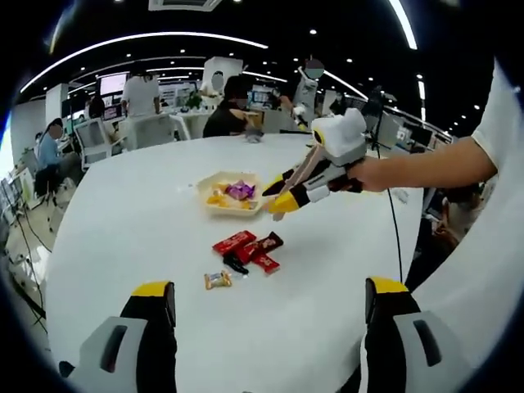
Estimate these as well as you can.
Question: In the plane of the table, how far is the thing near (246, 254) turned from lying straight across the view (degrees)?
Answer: 36

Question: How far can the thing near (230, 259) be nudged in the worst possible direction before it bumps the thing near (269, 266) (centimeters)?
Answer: 2.3

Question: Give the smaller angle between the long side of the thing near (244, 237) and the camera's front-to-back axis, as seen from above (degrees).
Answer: 44

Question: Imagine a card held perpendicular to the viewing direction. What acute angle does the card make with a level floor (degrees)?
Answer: 59

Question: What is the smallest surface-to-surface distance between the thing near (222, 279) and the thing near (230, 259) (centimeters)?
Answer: 1.7

